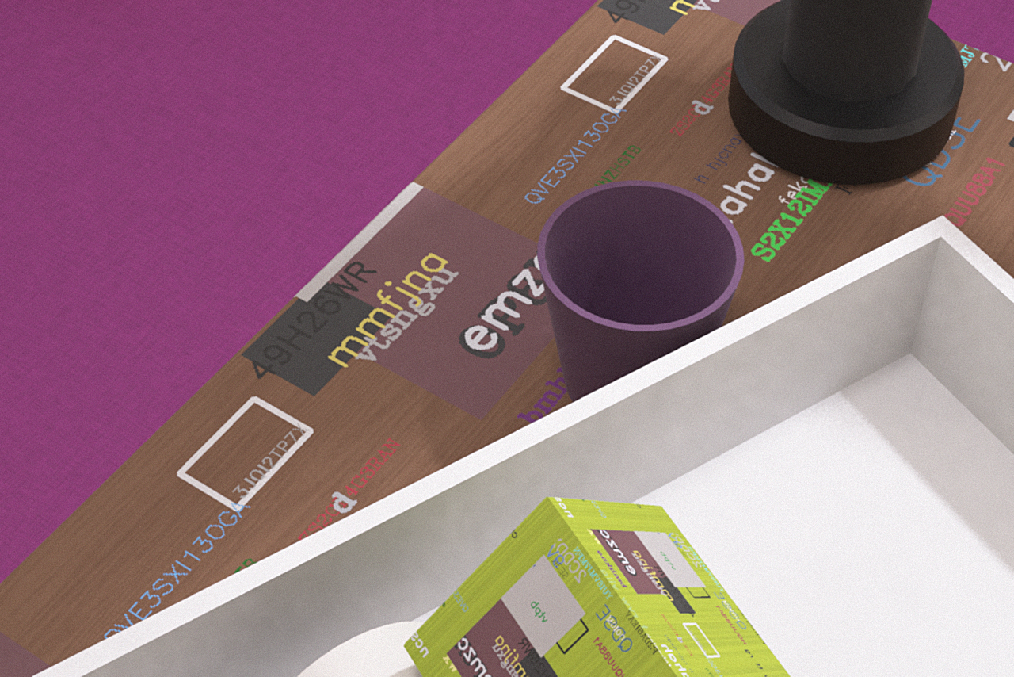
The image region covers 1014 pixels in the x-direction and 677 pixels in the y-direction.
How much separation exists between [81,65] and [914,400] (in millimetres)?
1535

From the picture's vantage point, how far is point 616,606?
51.9cm

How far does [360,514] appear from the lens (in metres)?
0.61

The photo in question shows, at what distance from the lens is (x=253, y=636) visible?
615 millimetres

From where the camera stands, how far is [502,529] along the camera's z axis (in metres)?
0.66

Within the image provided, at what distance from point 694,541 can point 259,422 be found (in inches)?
7.39

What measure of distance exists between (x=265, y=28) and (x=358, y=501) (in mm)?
1490

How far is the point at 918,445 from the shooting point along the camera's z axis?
722 millimetres

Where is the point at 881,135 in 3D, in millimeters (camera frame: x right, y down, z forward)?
(170, -92, 799)

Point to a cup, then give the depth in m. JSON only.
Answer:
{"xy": [634, 277], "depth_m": 0.747}

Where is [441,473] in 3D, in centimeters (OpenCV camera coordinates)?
(-2.3, 4.8, 62.5)

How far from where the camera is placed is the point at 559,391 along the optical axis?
74.6 cm

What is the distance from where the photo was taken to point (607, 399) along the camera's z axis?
647 mm

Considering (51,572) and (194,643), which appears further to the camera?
(51,572)

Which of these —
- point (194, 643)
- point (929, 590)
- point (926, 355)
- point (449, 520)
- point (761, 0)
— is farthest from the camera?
point (761, 0)

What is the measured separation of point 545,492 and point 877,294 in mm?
159

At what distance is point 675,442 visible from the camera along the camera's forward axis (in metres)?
0.69

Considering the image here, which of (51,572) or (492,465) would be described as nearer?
(492,465)
